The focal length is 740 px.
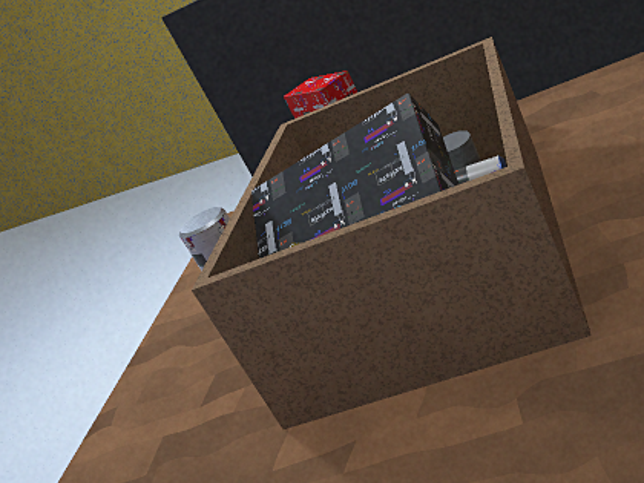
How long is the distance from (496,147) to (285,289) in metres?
0.439

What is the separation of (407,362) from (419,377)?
20 millimetres

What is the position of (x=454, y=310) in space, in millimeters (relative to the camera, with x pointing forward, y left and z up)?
(623, -112, -59)

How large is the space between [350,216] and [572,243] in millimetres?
238

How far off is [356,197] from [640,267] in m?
0.272

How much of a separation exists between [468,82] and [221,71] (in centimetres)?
69.2

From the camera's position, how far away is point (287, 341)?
0.664 m

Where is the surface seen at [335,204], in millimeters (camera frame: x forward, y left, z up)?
(717, -13, 36)

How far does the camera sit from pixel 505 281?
60.2 cm

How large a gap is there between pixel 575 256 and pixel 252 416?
362 millimetres

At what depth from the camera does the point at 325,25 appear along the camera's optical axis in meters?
1.394

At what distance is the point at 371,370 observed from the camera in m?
0.667

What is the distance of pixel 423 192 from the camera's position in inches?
25.79

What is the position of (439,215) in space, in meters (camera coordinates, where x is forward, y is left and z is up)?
(0.581, -0.093, 0.021)

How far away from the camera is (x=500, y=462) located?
1.810 feet

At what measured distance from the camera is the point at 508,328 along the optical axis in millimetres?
625

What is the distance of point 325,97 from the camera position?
1.090 metres

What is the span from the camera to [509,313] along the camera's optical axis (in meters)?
0.617
